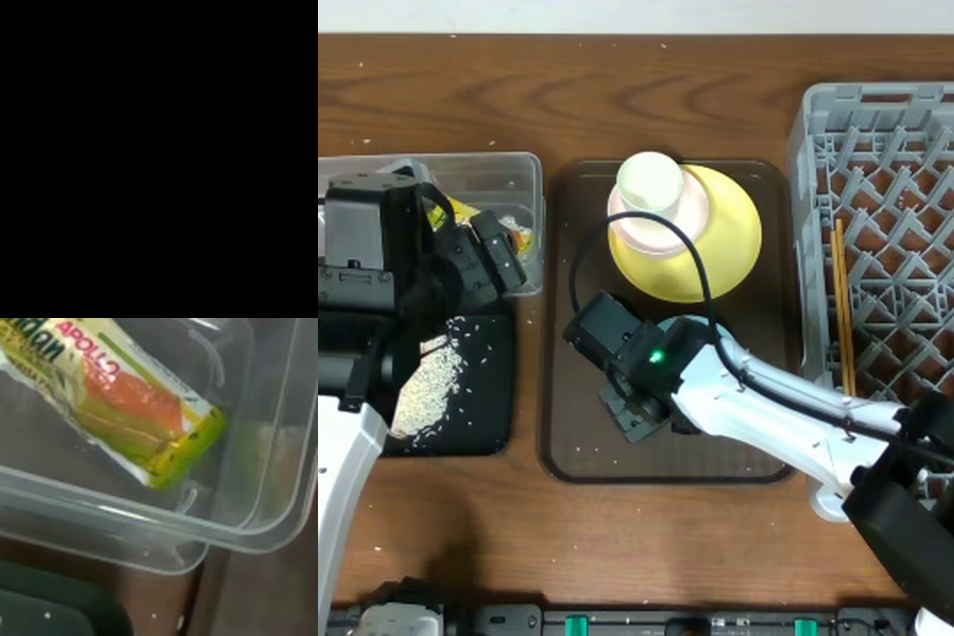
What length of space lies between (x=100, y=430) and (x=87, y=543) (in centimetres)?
5.1

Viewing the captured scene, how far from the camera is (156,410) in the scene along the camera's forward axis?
309 mm

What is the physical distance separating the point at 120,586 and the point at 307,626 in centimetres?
9.5

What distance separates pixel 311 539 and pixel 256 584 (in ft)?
0.12

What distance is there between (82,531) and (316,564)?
0.12 metres

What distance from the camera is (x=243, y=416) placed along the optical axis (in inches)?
12.27

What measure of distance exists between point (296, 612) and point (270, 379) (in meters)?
0.12

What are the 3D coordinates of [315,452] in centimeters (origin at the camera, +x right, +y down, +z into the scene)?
(5.4, -0.8, 22.4)

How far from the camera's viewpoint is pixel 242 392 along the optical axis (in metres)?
0.33

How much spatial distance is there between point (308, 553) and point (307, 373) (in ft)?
0.39

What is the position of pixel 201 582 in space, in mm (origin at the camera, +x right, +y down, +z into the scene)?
(21, 50, 313)

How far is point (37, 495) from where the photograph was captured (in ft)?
0.69

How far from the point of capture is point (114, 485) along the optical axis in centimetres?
30.4

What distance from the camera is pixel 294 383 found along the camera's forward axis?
0.25 metres

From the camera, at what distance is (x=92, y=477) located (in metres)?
0.30

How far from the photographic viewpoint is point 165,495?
309 mm

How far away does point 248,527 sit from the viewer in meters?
0.22

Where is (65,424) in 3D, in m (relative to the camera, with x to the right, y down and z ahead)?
(-0.040, -0.023, 0.307)
